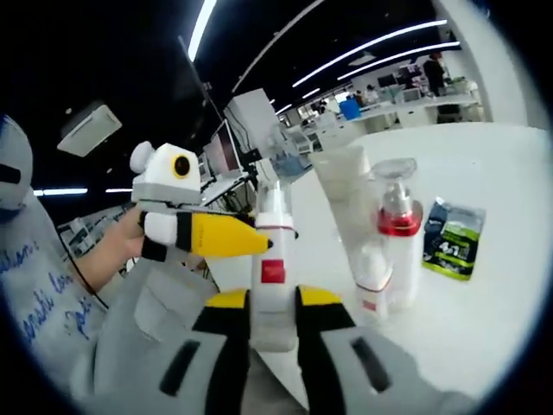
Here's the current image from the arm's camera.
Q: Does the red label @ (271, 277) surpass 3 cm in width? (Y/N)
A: N
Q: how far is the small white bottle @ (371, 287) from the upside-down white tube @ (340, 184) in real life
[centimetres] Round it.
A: The upside-down white tube @ (340, 184) and the small white bottle @ (371, 287) sit about 9 cm from each other.
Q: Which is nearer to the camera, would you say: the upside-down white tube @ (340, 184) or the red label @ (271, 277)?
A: Of the upside-down white tube @ (340, 184) and the red label @ (271, 277), the camera is closer to the red label.
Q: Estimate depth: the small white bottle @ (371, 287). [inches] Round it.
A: The camera is separated from the small white bottle @ (371, 287) by 5 in.
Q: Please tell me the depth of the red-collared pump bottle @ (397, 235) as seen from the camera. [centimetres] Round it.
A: Measured from the camera, the red-collared pump bottle @ (397, 235) is 11 cm away.
